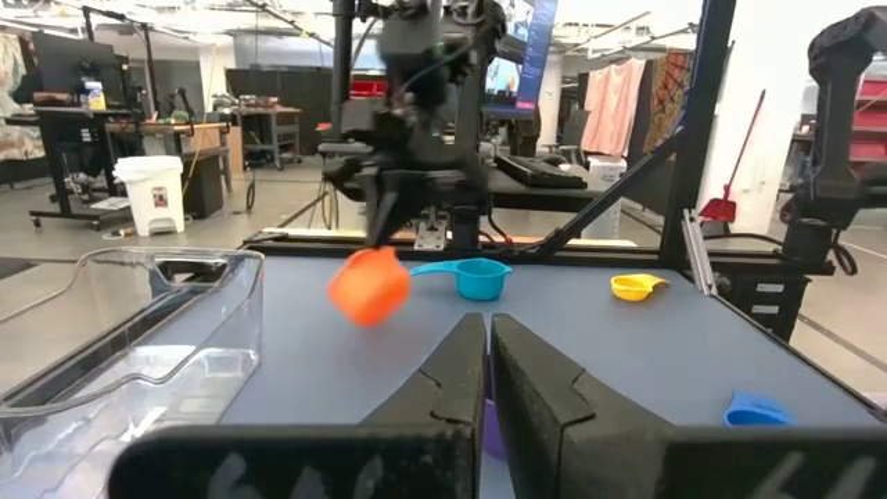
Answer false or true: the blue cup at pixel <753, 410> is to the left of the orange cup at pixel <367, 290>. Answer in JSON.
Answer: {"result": "false"}
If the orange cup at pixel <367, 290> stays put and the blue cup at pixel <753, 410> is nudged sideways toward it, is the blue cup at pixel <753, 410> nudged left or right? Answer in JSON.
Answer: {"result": "left"}
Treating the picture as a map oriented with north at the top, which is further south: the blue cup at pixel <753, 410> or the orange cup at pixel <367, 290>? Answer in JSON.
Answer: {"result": "the blue cup"}
